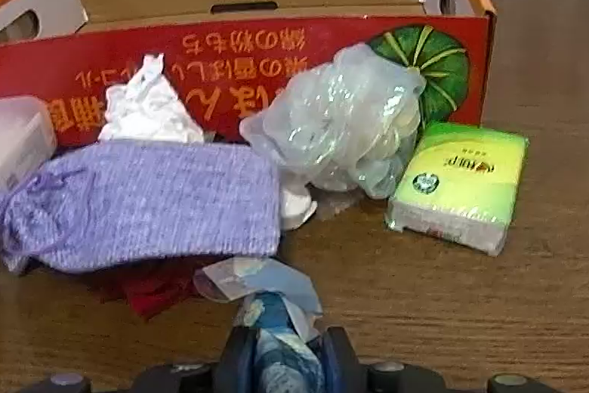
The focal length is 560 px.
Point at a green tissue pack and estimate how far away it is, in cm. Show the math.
Pixel: (461, 185)
Opposite edges: (405, 168), (515, 198)
Size in pixels = sqrt((515 - 405)**2 + (198 - 168)**2) = 114 px
Physical size ~ 4.9 cm
Depth = focal length * physical size / size in pixels = 560 * 4.9 / 114 = 24.1 cm
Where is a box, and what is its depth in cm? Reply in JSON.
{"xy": [211, 57], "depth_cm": 26.6}
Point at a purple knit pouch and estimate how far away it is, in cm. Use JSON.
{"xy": [136, 208], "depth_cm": 18.1}
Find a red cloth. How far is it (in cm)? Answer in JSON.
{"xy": [151, 295], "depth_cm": 20.3}
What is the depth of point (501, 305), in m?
0.20
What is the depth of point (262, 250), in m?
0.17
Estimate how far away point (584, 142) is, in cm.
28.2
